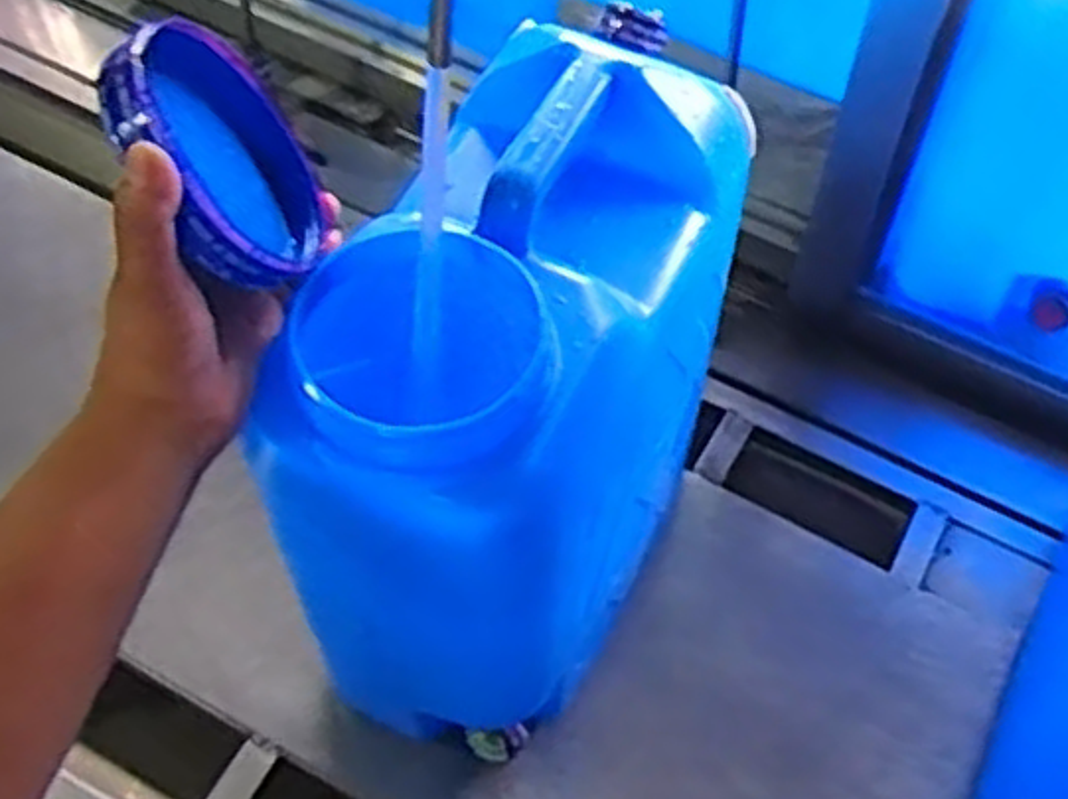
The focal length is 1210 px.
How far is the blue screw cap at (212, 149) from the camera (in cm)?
51.8
